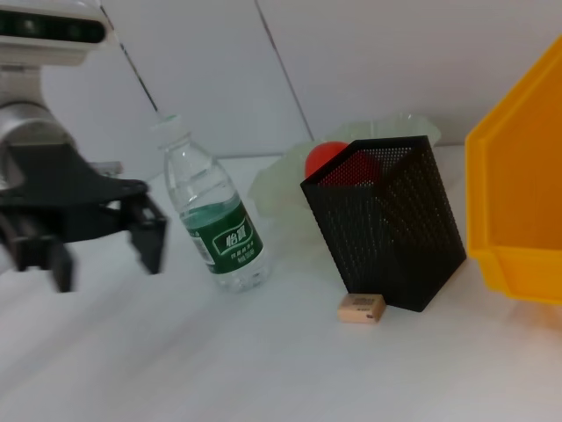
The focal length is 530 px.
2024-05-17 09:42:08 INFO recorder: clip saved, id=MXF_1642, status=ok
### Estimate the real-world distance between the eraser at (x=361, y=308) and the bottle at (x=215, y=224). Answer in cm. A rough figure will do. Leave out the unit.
16

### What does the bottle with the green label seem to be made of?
It seems to be made of clear plastic.

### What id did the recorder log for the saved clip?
The logged clip id is MXF_1642.

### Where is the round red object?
It is inside the black holder, sticking up at the rim.

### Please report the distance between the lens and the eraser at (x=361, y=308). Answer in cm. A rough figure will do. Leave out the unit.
40

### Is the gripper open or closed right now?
The gripper looks open, with a gap between its dark fingers.

